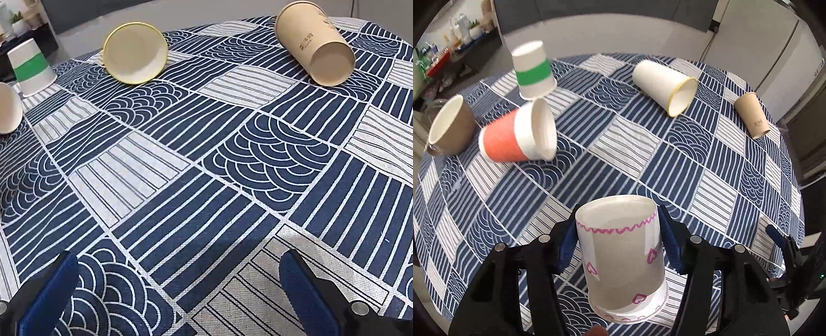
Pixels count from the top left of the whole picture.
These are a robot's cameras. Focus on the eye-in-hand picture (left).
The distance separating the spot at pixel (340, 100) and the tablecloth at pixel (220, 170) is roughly 0.134 m.
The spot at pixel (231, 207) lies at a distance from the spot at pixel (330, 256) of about 0.064 m.
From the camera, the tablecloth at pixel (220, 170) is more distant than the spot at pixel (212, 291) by 0.057 m.
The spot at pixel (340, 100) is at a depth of 0.213 m.
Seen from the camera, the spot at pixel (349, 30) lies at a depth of 0.344 m.
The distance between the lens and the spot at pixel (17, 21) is 0.797 m.
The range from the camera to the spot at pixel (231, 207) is 0.155 m.
